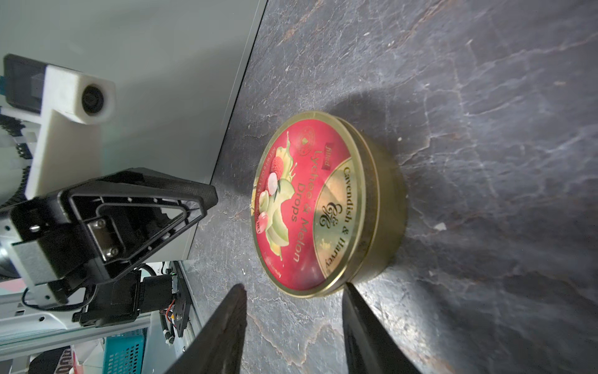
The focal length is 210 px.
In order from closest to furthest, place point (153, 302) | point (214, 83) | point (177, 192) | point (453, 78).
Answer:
point (453, 78) < point (177, 192) < point (214, 83) < point (153, 302)

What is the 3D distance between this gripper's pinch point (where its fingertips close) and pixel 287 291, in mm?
21

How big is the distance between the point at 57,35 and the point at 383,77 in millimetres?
320

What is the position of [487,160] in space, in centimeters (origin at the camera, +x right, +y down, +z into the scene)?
(8.1, -0.7, 8.7)

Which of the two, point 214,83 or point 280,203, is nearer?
point 280,203

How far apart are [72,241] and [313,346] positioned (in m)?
0.174

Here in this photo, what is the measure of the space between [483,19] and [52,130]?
0.824 feet

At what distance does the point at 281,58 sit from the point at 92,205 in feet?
0.691

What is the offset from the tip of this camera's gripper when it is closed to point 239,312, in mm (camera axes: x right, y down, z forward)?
(-22, 3, -5)

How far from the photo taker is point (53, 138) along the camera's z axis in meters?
0.139

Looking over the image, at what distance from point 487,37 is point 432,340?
12.9cm

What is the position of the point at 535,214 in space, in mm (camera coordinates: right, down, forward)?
(87, 12, 75)

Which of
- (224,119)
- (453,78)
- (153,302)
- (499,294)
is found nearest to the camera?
(499,294)

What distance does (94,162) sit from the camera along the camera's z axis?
0.171 metres

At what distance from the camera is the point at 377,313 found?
115 mm

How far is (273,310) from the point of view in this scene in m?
0.188

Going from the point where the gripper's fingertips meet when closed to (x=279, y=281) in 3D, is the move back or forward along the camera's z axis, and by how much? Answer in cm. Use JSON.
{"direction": "forward", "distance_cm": 2.6}

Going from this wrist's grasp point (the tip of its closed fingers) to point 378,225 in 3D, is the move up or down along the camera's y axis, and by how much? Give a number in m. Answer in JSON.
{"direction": "up", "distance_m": 0.031}

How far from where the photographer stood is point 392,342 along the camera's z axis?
65 millimetres

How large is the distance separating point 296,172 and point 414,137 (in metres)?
0.066

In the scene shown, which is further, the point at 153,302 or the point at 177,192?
the point at 153,302

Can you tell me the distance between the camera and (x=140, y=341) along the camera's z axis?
0.713 m

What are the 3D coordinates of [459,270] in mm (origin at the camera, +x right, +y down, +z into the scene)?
(71, 37, 90)

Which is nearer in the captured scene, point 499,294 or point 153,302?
point 499,294

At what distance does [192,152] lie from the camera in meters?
0.338

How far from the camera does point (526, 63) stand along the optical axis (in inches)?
3.24

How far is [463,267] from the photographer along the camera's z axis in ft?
0.292
